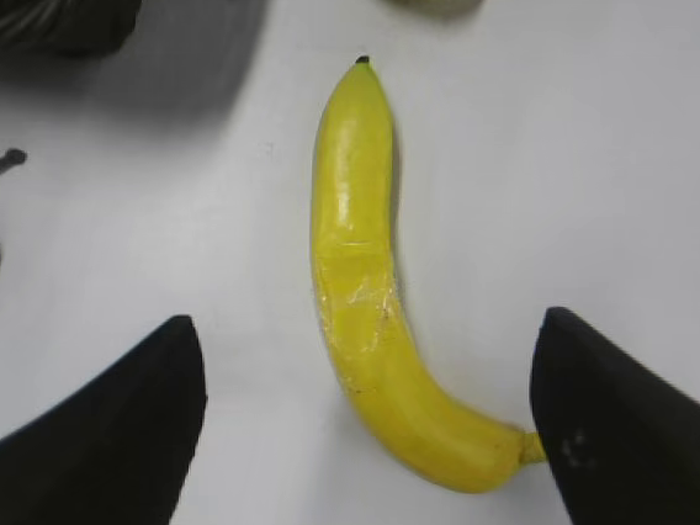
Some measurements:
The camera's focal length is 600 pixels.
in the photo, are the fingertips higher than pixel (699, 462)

yes

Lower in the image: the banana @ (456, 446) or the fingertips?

the banana @ (456, 446)

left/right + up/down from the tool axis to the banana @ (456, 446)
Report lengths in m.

right: 0.031, down: 0.088

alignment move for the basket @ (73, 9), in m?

left: 0.086, up: 0.060

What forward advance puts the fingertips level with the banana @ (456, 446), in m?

0.069

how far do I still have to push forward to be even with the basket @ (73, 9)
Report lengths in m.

0.093

